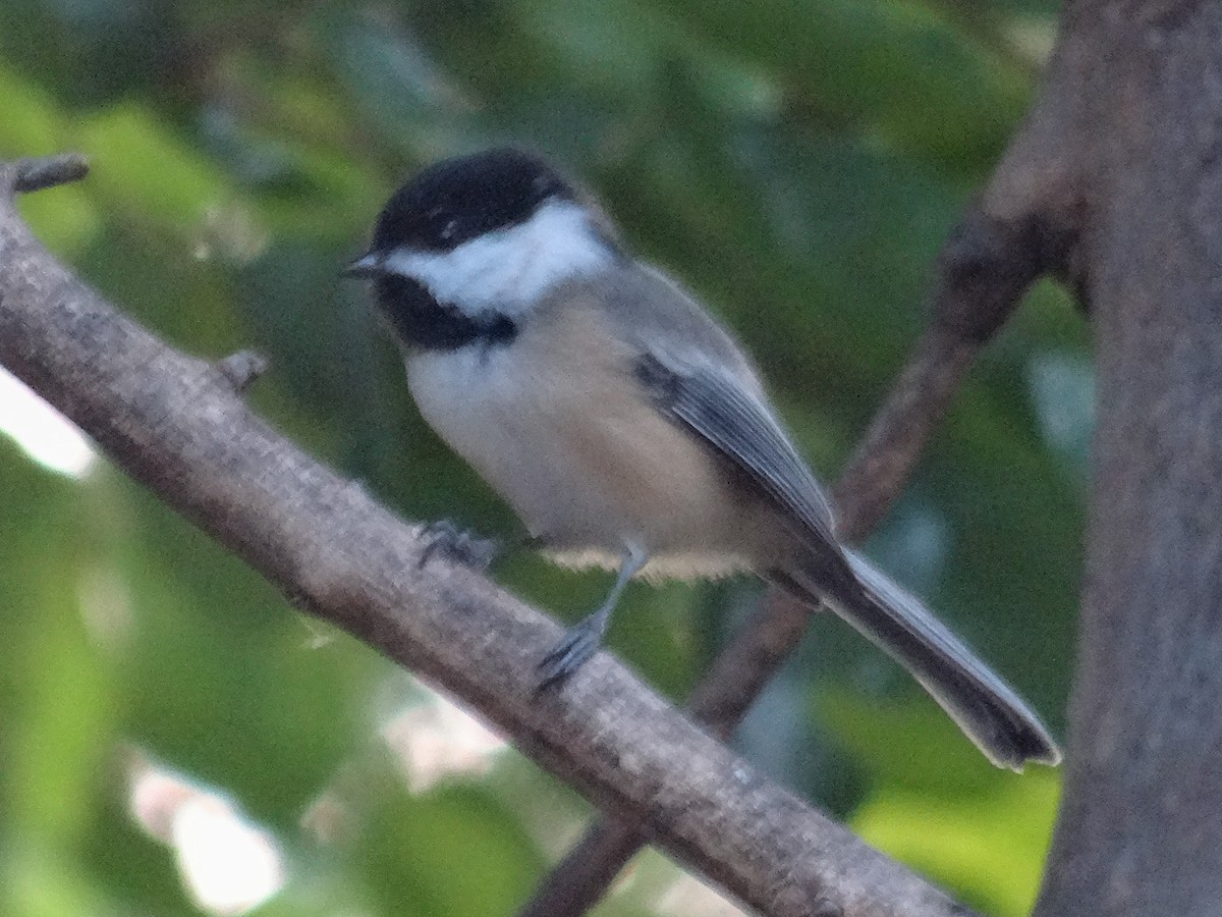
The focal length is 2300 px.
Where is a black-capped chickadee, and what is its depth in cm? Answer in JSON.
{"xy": [630, 418], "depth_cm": 33.9}
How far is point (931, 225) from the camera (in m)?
0.337
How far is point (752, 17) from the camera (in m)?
0.332
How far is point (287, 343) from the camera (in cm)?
32.4
